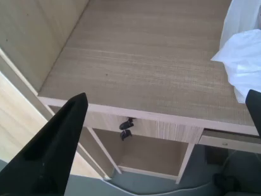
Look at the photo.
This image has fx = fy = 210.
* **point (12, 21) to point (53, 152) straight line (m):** 0.294
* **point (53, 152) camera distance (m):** 0.087
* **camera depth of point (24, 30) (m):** 0.338
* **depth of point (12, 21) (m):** 0.313
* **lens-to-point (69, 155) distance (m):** 0.104
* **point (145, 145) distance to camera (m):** 0.867
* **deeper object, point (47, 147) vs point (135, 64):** point (135, 64)
